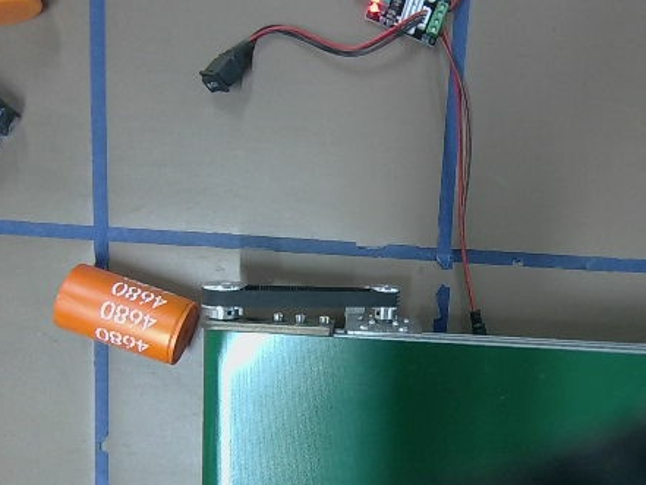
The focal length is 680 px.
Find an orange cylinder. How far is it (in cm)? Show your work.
Pixel: (132, 315)
Endpoints: (58, 291), (192, 335)
Span in the image = √((192 − 58)² + (335 − 291)²) = 141 px
Real span ≈ 8.8 cm
Distance = focal length × real span ÷ span in the image = 680 × 8.8 ÷ 141 = 42.4 cm
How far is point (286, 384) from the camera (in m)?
0.42
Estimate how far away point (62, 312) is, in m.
0.44
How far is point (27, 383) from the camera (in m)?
0.49
